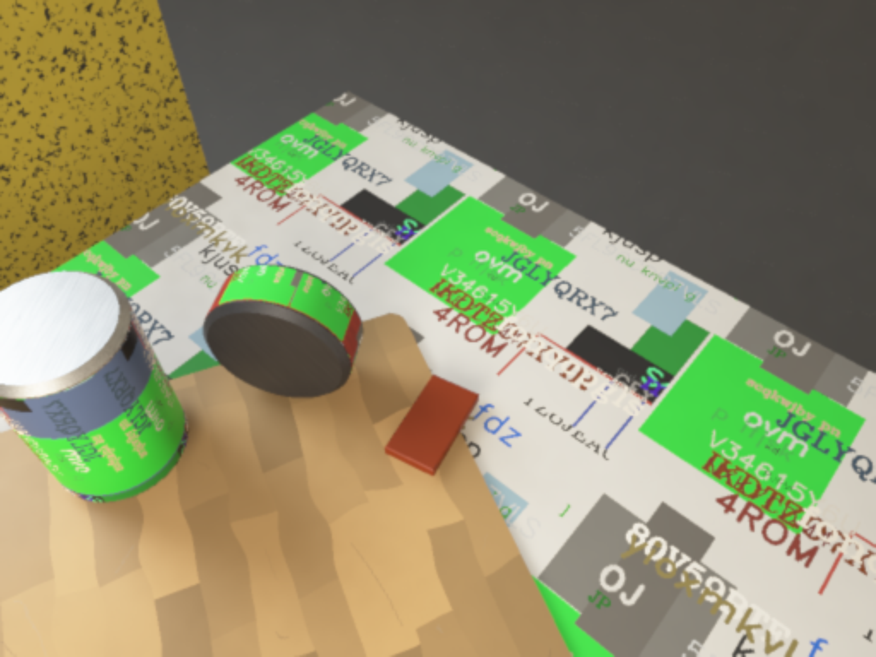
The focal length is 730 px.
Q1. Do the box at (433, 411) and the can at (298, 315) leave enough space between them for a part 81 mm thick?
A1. no

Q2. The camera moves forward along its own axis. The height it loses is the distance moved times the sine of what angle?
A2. 51°

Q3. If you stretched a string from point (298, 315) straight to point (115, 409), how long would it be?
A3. 97 mm

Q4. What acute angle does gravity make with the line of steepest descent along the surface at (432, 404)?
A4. 90°

